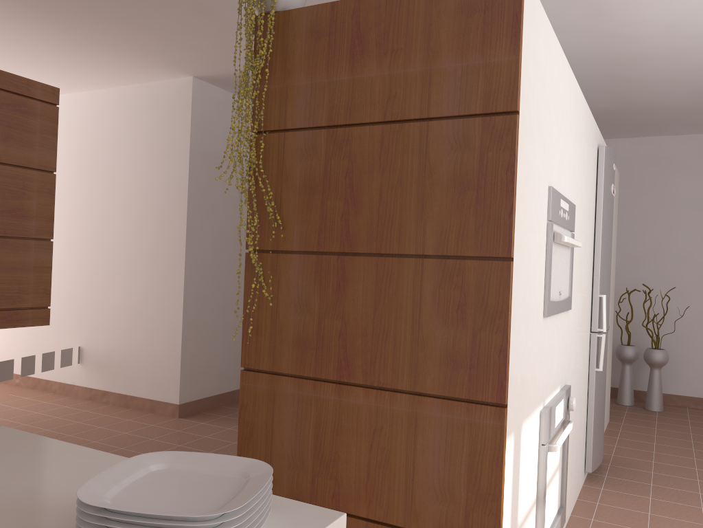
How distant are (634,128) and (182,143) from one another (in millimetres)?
3915

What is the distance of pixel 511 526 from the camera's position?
69.6 inches

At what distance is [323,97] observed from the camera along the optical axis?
6.37 feet

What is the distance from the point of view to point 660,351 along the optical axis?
17.4 ft

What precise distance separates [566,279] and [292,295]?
3.90 feet

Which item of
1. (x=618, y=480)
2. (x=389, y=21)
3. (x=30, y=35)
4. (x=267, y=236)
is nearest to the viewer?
(x=389, y=21)

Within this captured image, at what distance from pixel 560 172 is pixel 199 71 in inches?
116

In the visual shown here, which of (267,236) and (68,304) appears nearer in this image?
(267,236)

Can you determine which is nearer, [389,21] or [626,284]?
[389,21]

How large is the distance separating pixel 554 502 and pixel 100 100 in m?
4.39

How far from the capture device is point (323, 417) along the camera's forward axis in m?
1.92

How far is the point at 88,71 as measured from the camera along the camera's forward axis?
4.43m

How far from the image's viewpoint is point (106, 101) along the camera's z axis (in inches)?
192

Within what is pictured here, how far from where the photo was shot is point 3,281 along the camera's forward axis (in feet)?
9.38

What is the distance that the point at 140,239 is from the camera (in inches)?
184

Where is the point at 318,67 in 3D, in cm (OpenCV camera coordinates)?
(-11, -63, 195)

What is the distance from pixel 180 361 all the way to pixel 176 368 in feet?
0.21

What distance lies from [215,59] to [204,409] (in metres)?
2.57

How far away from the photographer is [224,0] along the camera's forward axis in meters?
3.13

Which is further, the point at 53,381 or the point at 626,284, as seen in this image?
the point at 626,284

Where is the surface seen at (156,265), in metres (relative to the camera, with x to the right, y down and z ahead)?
(-1.46, 0.01, 4.58)

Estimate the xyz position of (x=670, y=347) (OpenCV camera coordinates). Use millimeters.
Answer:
(2956, 773, 5644)

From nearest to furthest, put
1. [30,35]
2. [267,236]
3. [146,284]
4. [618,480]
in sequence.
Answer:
[267,236] < [618,480] < [30,35] < [146,284]
